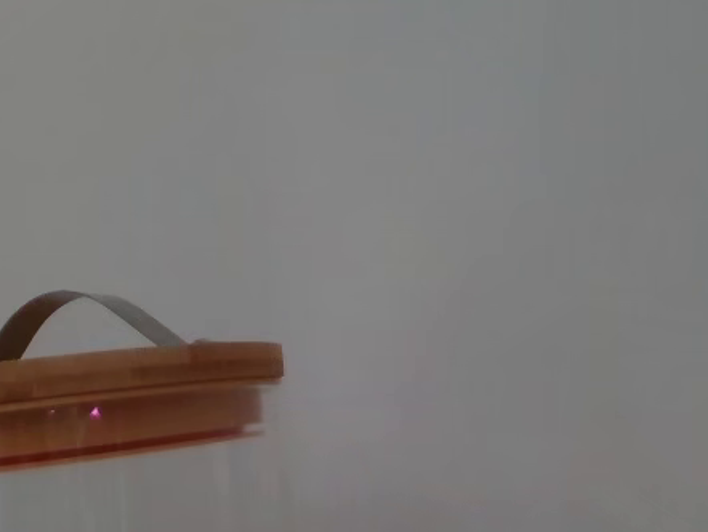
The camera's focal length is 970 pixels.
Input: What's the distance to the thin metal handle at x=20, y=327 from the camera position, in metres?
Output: about 0.379 m
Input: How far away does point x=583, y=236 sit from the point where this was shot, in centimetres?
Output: about 45.2 cm
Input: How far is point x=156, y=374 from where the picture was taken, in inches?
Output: about 12.5 in
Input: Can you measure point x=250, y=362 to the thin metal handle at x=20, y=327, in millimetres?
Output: about 99 mm
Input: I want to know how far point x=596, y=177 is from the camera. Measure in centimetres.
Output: about 45.4 cm
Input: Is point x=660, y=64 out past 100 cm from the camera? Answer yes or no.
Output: no
